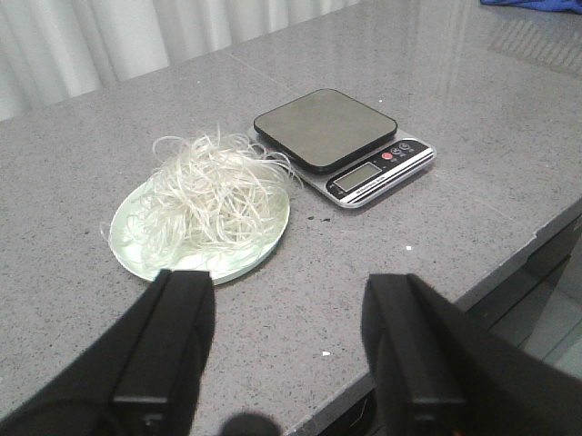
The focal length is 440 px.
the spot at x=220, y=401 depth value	0.33 m
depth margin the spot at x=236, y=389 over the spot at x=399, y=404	0.26 m
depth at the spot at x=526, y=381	0.07 m
